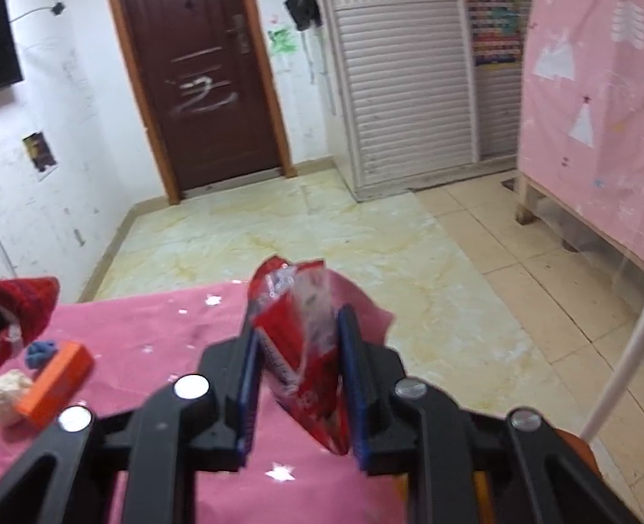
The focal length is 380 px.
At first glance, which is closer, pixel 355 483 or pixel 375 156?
pixel 355 483

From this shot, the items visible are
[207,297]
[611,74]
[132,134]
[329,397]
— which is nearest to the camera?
[329,397]

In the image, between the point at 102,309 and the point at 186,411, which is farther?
the point at 102,309

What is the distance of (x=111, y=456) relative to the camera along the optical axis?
0.213 ft

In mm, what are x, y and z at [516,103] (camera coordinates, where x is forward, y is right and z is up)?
(1922, 1168, 902)

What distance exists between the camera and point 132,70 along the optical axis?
1964 millimetres

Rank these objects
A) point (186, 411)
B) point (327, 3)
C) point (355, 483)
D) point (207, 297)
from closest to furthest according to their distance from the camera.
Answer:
1. point (186, 411)
2. point (355, 483)
3. point (207, 297)
4. point (327, 3)

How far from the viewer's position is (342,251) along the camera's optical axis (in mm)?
1733

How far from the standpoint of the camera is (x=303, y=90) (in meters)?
2.254

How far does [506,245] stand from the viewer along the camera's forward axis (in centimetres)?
153.0

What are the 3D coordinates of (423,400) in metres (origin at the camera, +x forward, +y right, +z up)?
(0.079, 0.022, -0.031)

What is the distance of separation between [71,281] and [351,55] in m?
1.736

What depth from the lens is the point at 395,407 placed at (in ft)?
0.263

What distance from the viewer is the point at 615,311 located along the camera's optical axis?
42.54 inches

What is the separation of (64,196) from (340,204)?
1.489 metres

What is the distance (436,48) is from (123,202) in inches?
84.99

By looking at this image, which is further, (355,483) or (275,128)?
(275,128)

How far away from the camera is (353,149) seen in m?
1.902

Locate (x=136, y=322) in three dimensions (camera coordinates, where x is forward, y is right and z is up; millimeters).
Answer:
(343, -180, -63)

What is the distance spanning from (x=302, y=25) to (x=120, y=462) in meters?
1.941

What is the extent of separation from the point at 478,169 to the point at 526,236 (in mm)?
661

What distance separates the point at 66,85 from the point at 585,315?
2722 mm

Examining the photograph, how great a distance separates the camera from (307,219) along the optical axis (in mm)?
2018
